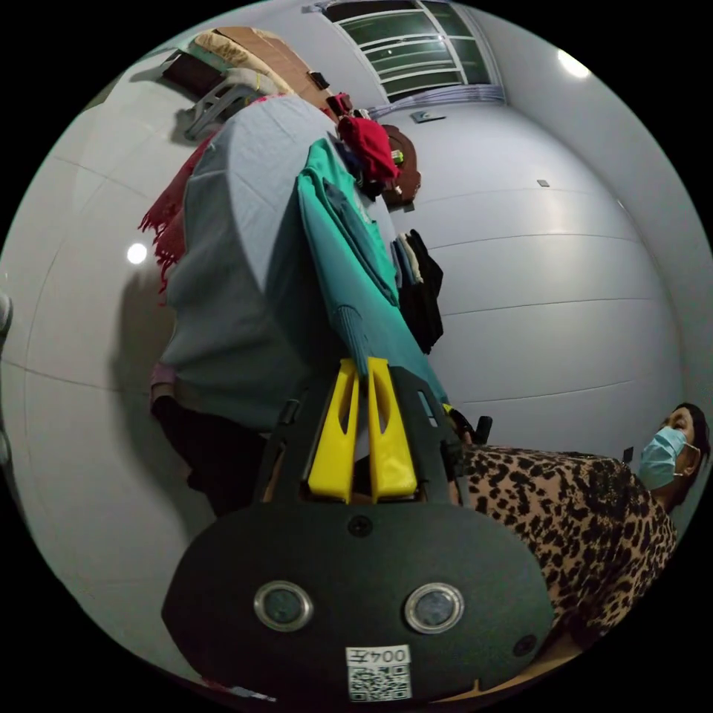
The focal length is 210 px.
The range from the camera to pixel (428, 327) is 40.2in.
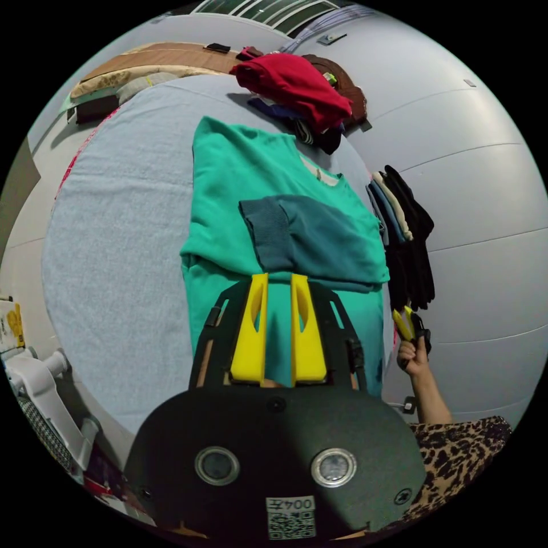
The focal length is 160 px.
The range from the camera to pixel (175, 314) is 7.1in.
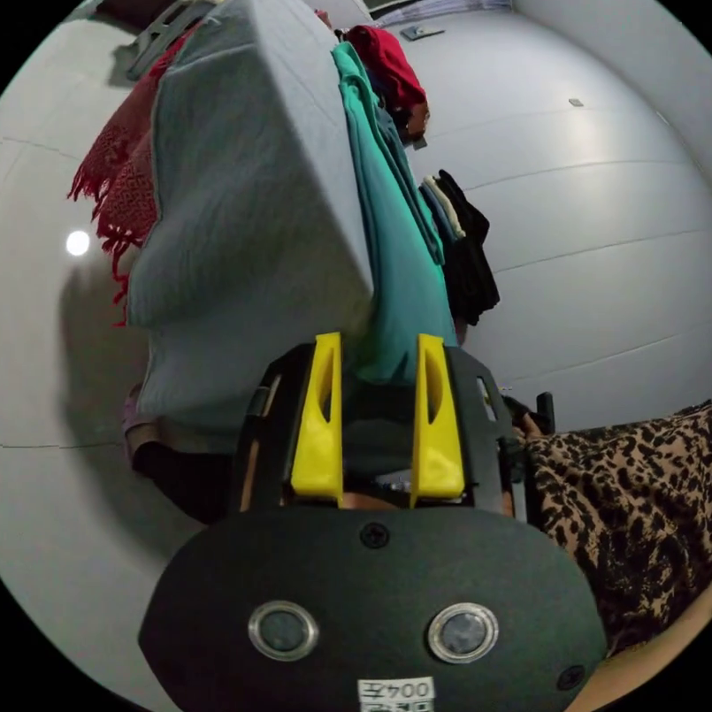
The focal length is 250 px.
The range from the camera to pixel (520, 159) is 44.2in.
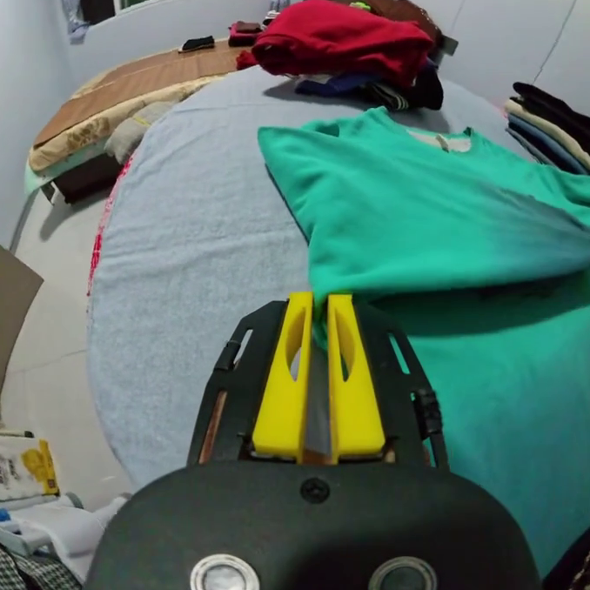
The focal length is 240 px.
The range from the camera to pixel (498, 224) is 10.3in.
